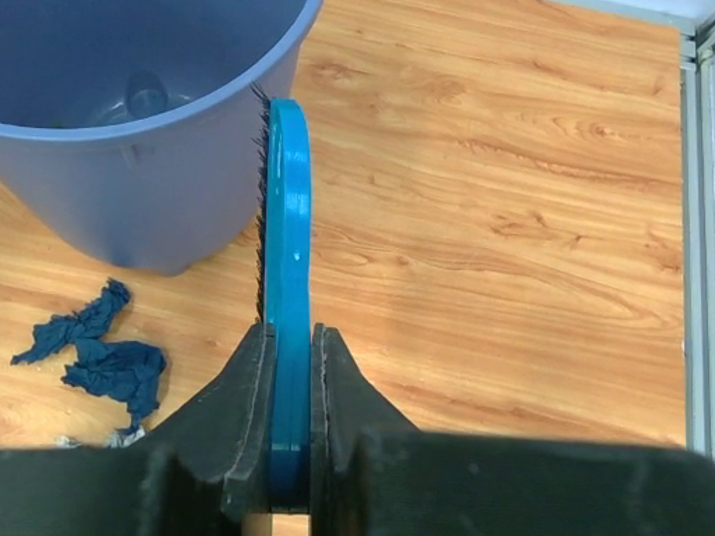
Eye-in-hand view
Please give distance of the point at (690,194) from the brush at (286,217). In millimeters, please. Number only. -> 616
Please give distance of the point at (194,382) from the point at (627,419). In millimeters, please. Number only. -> 367
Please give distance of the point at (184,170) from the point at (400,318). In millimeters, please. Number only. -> 269
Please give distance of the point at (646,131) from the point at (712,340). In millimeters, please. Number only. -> 213
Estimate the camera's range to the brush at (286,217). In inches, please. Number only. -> 5.3
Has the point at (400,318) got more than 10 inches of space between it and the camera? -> yes
